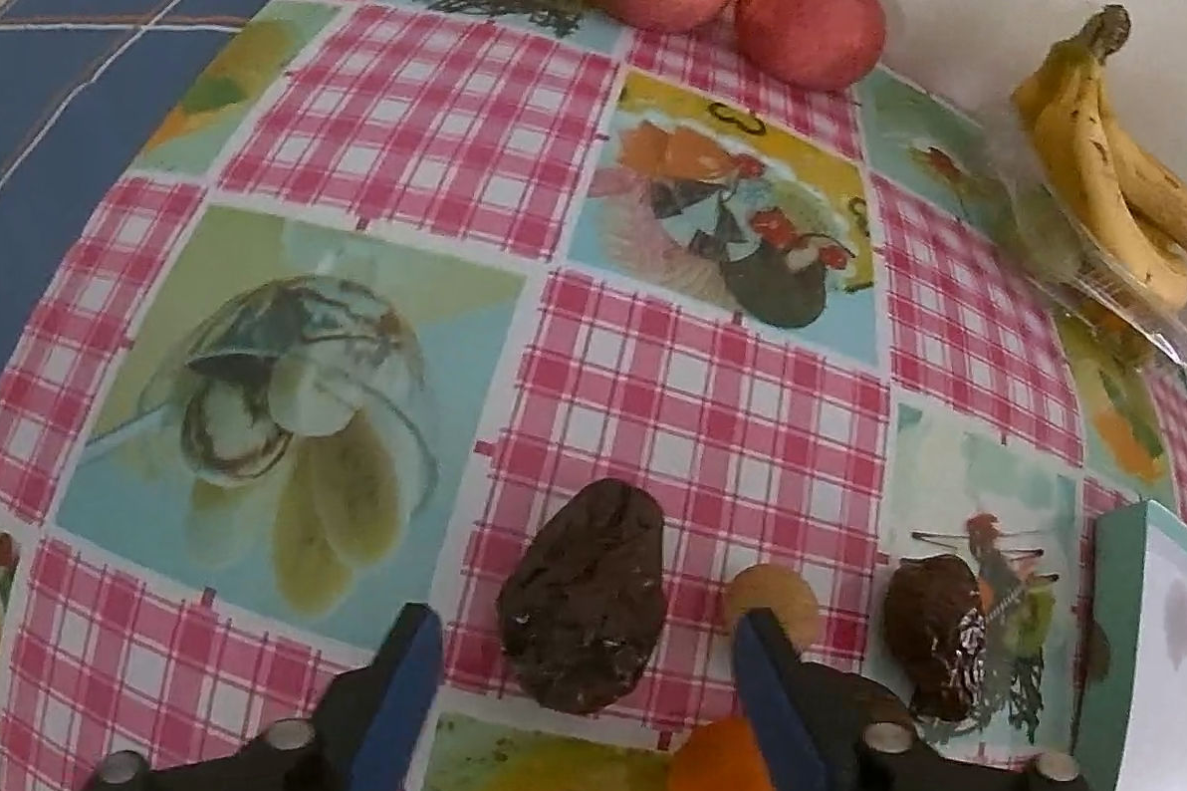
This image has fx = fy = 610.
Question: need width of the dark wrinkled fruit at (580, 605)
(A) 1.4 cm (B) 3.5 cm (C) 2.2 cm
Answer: B

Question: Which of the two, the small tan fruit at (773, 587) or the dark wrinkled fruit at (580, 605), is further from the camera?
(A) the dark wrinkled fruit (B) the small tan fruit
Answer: B

